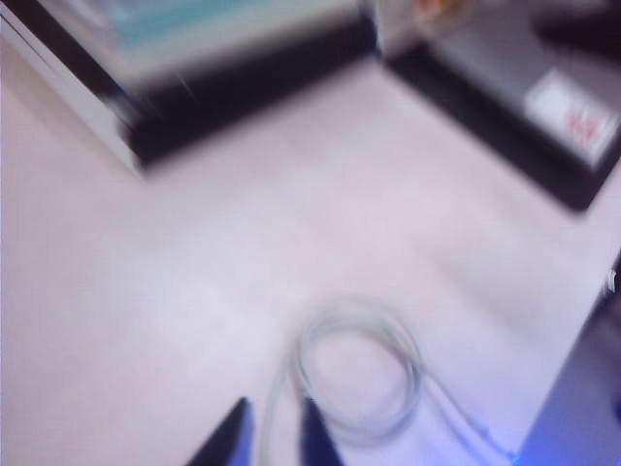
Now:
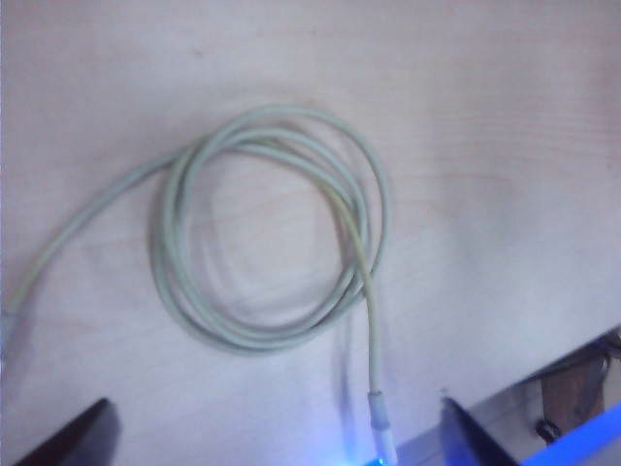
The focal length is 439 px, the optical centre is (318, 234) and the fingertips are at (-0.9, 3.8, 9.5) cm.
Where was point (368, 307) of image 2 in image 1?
[432, 377]
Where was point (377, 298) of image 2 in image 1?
[434, 368]
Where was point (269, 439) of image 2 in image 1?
out of view
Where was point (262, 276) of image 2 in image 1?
[364, 395]
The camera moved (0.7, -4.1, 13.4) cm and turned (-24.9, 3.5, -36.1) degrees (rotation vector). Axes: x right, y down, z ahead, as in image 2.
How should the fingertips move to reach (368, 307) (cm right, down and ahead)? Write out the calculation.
In image 1: (432, 377)
Lens distortion: small
Without the rotation = (432, 377) rotated by (24.9, -3.5, 36.1) degrees = (357, 221)
Shift in y = 221 - 307 = -86 px
Pixels from centre = 221 - 234 = -13 px
Depth = (focal length * move down - pixels from centre * move ahead) / shift = (439 * (-4.1) - (-13) * 13.4) / (-86) = (-1799.9 - (-174.2)) / (-86) = -1625.7 / (-86) = 18.9 cm
Right of the camera = (x - centre x) * depth / focal length = (368 - 318) * 18.9 / 439 = 2.2 cm
Down from the camera = (y - centre y) * depth / focal length = (307 - 234) * 18.9 / 439 = 3.1 cm
Offset = (right, down, depth) - fingertips = (2.2, 3.1, 18.9) - (-0.9, 3.8, 9.5) = (3.1, -0.7, 9.4) cm
Is that point where the fingertips would close? no
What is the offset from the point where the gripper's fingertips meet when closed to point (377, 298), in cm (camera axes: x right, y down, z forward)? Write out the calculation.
In image 1: (434, 368)
Lens distortion: small
Without the rotation = (434, 368) rotated by (24.9, -3.5, 36.1) degrees = (363, 216)
Shift in y = 216 - 298 = -82 px
Pixels from centre = 216 - 234 = -18 px
Depth = (focal length * move down - pixels from centre * move ahead) / shift = (439 * (-4.1) - (-18) * 13.4) / (-82) = (-1799.9 - (-241.2)) / (-82) = -1558.7 / (-82) = 19.0 cm
Right of the camera = (x - centre x) * depth / focal length = (377 - 318) * 19.0 / 439 = 2.6 cm
Down from the camera = (y - centre y) * depth / focal length = (298 - 234) * 19.0 / 439 = 2.8 cm
Offset = (right, down, depth) - fingertips = (2.6, 2.8, 19.0) - (-0.9, 3.8, 9.5) = (3.5, -1.0, 9.5) cm
Is that point where the fingertips would close? no
